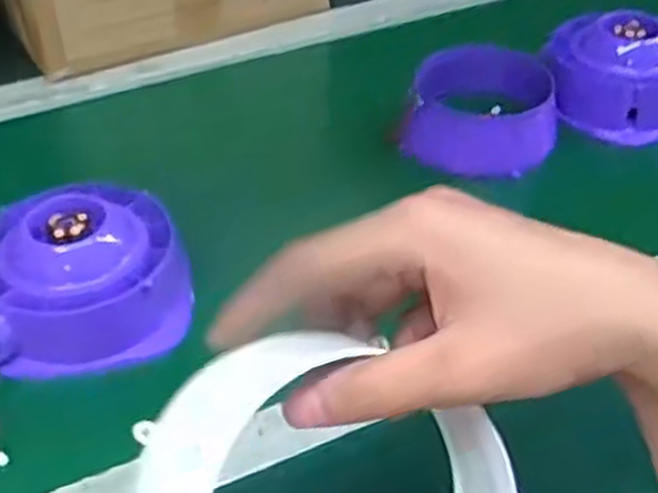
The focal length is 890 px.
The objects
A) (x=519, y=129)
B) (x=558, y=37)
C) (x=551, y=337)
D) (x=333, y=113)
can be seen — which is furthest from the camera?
(x=333, y=113)

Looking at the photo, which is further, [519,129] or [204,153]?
[204,153]

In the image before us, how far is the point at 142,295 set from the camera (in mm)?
555

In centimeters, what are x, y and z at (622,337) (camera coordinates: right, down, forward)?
(9.0, 2.8, 26.9)

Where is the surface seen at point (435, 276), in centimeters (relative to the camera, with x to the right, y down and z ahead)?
(3.4, 1.0, 28.0)

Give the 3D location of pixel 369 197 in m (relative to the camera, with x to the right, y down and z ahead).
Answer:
(0.047, -0.057, 1.026)

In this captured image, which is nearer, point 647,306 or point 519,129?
point 647,306

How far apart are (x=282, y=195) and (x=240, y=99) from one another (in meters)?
0.124

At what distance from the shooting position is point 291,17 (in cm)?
87.1

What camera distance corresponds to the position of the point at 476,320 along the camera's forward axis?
0.274 metres

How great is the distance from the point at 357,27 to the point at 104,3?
24.1 centimetres

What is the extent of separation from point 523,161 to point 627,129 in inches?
4.00

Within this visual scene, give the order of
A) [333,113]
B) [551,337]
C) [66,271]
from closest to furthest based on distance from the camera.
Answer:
[551,337], [66,271], [333,113]

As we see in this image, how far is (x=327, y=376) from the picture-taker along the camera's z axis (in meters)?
0.282

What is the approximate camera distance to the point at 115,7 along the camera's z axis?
0.793 m

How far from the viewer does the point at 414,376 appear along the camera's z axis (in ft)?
0.913

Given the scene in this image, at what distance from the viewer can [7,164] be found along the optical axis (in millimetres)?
1097

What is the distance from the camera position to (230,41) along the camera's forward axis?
0.835 m

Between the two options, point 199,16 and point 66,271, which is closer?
point 66,271

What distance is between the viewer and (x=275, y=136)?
100.1 centimetres

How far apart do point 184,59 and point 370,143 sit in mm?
262

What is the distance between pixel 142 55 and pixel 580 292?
2.083 feet

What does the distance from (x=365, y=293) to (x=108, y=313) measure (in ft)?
0.876
